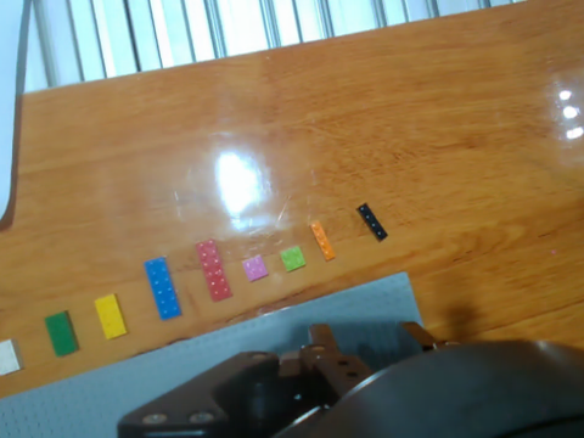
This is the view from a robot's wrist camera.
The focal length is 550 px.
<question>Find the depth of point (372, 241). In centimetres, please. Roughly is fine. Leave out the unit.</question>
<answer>45</answer>
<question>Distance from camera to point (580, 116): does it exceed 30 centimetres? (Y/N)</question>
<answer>Y</answer>
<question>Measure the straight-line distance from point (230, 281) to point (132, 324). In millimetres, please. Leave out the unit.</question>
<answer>85</answer>
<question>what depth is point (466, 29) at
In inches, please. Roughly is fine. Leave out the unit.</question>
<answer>18</answer>
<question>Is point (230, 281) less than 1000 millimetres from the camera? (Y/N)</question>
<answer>Y</answer>
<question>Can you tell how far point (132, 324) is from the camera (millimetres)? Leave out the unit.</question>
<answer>437</answer>
